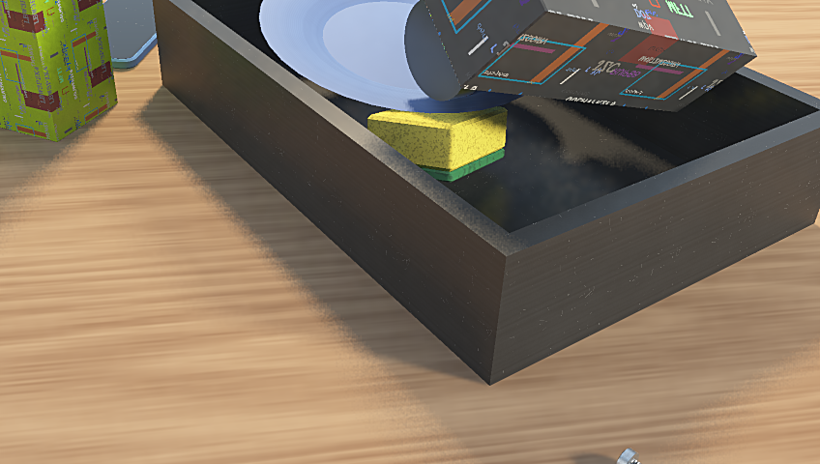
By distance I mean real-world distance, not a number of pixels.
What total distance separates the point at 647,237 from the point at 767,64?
39.0cm

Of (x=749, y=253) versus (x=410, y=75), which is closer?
(x=749, y=253)

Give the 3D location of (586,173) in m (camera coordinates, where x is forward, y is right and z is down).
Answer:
(0.589, 0.114, -0.038)

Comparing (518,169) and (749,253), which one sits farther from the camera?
(518,169)

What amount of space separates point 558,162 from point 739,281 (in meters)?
0.147

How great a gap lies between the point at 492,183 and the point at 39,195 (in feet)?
0.905

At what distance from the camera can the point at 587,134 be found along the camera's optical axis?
0.634 m

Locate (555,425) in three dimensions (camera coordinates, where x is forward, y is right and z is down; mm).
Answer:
(407, 65, 87)

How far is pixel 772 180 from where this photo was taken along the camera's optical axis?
1.626 ft

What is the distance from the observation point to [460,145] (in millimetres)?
517

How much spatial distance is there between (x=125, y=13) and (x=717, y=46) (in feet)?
1.626

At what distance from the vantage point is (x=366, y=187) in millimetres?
466

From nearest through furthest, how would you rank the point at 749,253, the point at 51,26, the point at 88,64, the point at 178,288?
the point at 178,288 < the point at 749,253 < the point at 51,26 < the point at 88,64

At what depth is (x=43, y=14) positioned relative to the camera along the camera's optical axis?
0.556 m

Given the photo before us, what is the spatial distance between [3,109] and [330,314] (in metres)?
0.292

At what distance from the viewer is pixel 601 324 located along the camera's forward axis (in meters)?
0.461

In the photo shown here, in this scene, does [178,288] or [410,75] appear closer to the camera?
[178,288]

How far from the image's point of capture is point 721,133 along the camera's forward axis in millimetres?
578

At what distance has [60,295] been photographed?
1.533ft

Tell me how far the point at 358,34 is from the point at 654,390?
322 millimetres

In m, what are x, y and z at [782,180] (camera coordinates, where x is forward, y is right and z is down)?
(0.503, 0.206, -0.029)

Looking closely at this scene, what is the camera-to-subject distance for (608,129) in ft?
2.109

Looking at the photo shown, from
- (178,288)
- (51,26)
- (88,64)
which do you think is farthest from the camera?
(88,64)
